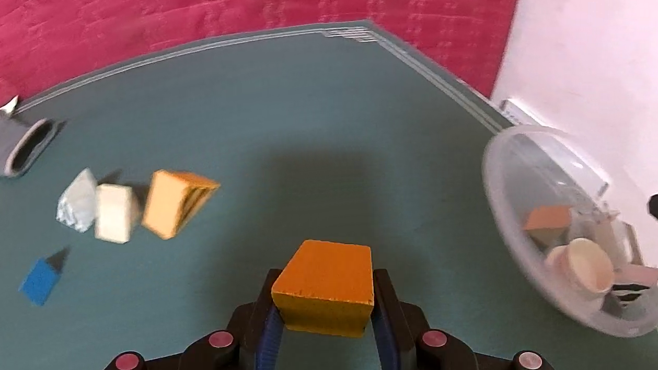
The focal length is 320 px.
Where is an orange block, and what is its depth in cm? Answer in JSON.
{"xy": [325, 288], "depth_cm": 9.5}
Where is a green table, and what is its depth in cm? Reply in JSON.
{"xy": [251, 118], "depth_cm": 29.9}
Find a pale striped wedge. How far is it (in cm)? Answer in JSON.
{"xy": [165, 205], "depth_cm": 20.0}
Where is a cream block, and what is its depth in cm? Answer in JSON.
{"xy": [115, 213], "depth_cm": 19.0}
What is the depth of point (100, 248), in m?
0.19
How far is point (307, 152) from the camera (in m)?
0.27
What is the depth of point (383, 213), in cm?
23.2
